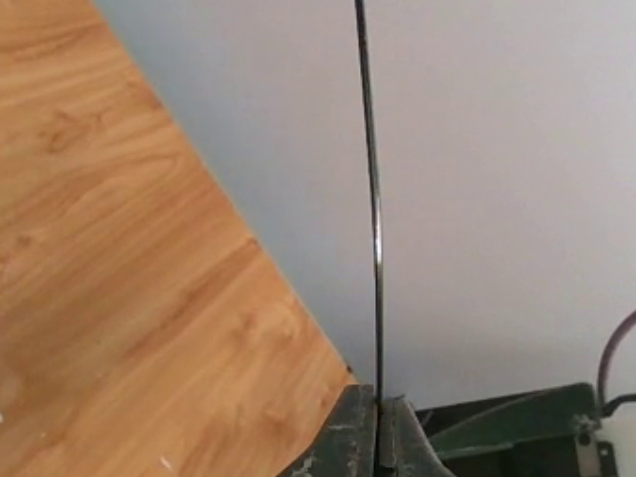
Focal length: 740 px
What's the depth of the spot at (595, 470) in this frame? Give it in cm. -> Approx. 30.9 centimetres.
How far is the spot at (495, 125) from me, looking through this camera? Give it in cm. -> Approx. 74.7 centimetres.
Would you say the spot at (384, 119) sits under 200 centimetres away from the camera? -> Yes.
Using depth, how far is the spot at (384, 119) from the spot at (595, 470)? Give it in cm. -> Approx. 52.4 centimetres.
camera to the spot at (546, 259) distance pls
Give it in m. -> Approx. 0.780 metres.
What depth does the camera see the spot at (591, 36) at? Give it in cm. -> Approx. 69.1 centimetres.
